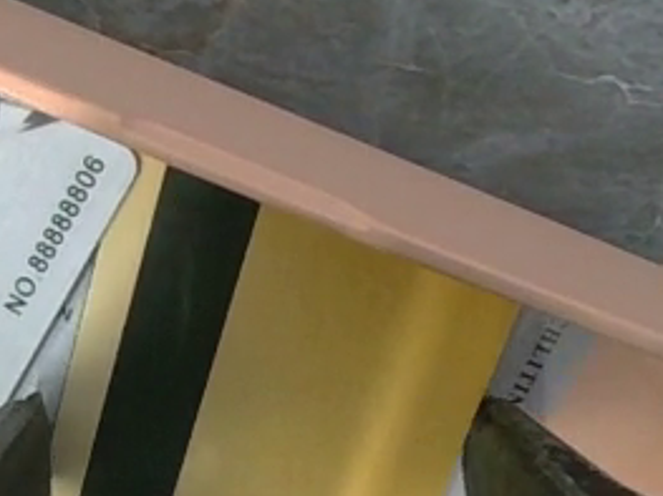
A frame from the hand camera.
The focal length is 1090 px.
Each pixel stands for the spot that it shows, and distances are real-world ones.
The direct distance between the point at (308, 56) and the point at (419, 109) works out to 1.6 cm.
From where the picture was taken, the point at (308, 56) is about 14.4 cm away.
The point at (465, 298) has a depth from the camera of 14.4 cm.
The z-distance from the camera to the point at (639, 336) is 10.4 cm.
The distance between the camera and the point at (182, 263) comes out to 14.2 cm.
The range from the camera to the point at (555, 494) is 10.6 cm.
